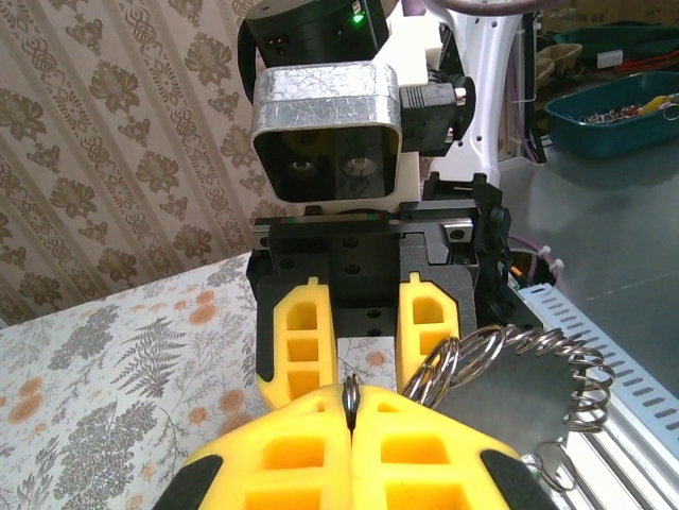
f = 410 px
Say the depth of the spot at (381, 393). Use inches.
3.3
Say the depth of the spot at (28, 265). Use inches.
27.5
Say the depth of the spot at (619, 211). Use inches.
22.1
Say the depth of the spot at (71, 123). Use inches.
23.7
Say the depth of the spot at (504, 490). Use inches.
2.2
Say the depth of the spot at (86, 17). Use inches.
21.3
